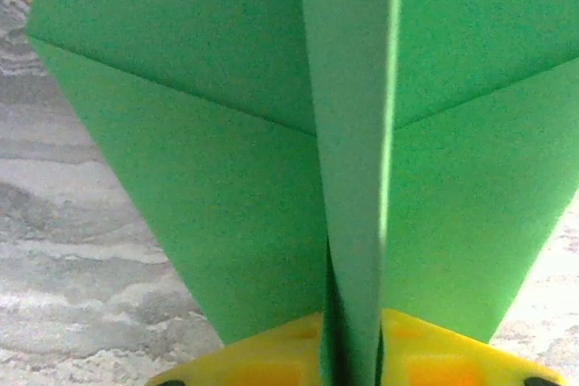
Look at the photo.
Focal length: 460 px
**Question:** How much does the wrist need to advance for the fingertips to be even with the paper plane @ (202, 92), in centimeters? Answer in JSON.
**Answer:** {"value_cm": 0.5}

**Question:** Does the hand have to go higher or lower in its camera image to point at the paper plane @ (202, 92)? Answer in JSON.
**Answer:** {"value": "up"}

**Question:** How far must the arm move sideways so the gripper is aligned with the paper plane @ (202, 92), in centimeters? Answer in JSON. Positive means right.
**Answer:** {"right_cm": -2.5}

